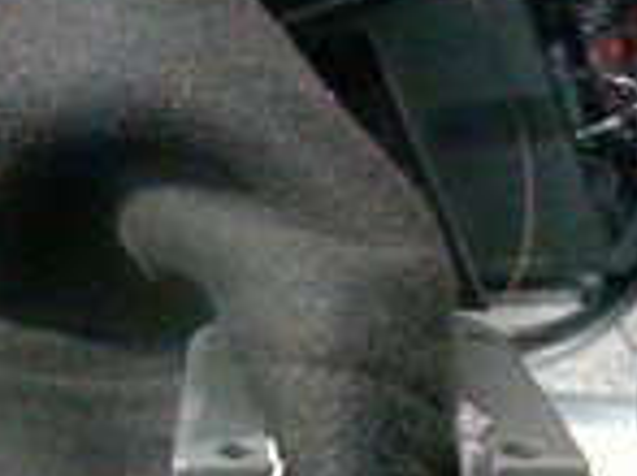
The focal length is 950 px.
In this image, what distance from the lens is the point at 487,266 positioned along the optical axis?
1.955m

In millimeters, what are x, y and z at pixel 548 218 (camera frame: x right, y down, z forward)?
(436, -32, 1866)

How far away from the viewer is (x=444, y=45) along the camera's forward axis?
69.74 inches

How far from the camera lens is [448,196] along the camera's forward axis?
1.912m

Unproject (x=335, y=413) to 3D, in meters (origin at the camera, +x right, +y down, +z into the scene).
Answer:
(0.001, 0.015, 0.082)

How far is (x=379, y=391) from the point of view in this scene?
0.276 ft

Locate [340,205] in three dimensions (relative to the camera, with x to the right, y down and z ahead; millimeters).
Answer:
(2, -3, 94)

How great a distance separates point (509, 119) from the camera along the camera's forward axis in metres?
1.796

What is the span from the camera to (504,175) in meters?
1.855

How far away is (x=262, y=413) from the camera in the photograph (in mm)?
87

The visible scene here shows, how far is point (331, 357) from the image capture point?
0.278 ft

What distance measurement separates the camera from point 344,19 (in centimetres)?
151.7
